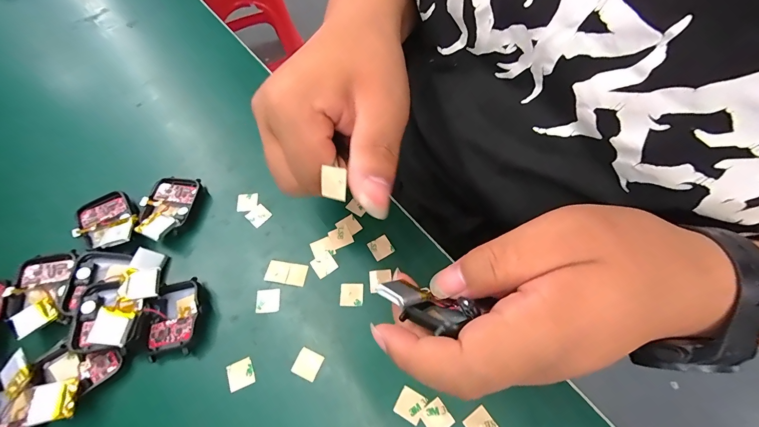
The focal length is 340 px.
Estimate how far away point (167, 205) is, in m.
0.245
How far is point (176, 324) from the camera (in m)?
0.209
